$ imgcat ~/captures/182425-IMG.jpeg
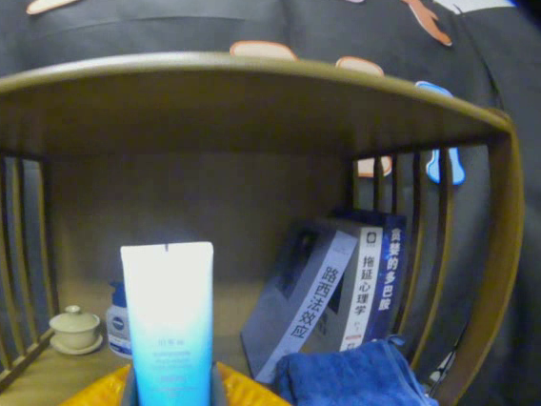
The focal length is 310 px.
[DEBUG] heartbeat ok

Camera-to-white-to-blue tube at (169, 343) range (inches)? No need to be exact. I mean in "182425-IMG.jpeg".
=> 4 inches.
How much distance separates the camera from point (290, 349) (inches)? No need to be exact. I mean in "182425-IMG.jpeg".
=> 14 inches.
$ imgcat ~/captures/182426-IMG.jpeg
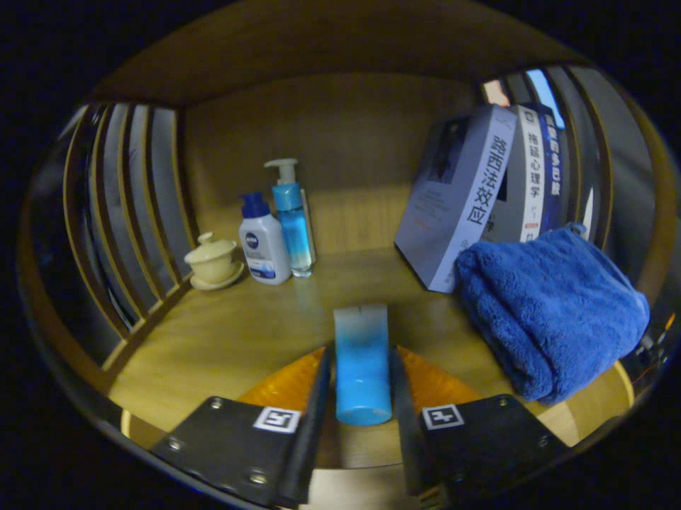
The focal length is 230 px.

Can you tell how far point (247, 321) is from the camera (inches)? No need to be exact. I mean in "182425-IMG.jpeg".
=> 20 inches.
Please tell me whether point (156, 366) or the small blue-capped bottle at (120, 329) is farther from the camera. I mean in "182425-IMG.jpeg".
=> The small blue-capped bottle at (120, 329).
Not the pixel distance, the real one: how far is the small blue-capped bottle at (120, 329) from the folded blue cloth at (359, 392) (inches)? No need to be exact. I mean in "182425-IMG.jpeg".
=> 14 inches.
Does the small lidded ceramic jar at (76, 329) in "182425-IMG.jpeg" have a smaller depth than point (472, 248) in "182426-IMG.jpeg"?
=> No.
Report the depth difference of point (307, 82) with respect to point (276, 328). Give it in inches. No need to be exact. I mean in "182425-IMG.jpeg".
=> -7 inches.
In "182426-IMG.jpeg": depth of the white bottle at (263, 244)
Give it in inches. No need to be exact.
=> 11 inches.
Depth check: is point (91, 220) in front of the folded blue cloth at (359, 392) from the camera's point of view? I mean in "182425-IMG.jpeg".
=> No.
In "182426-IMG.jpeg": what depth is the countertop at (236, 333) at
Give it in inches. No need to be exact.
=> 8 inches.
